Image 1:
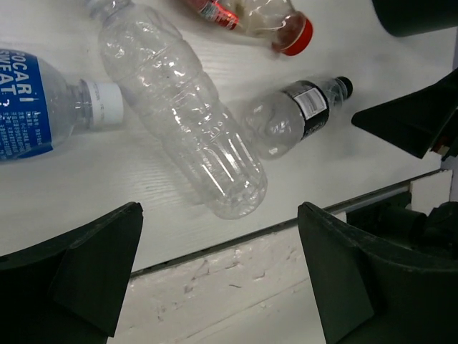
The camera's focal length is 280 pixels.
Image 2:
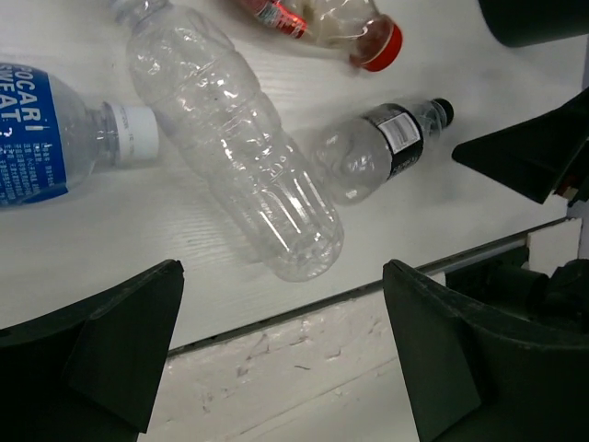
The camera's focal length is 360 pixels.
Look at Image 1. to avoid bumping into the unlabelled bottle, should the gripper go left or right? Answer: right
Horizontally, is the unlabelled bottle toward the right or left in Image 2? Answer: left
